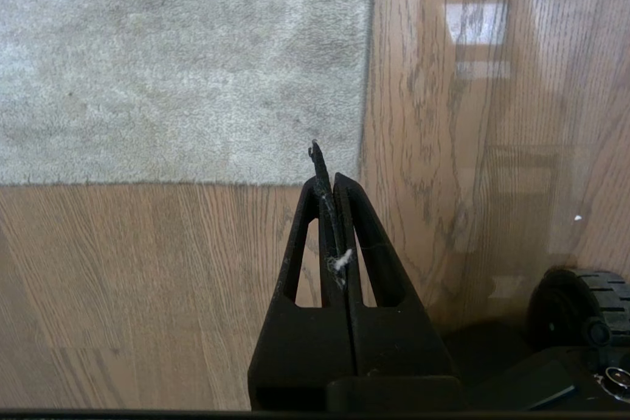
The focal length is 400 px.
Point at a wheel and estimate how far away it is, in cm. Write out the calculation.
Position in the image: (582, 299)
Edges: (589, 270), (591, 336)
Apparent size = √((591 − 589)² + (336 − 270)²) = 66 px
Real size ≈ 7.5 cm
Distance = focal length × real size / apparent size = 400 × 7.5 / 66 = 45.5 cm
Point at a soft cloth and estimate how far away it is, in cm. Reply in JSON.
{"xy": [87, 81], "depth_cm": 44.5}
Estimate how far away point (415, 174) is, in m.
0.49
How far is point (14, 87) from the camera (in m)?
0.45
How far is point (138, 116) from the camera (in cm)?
45.8
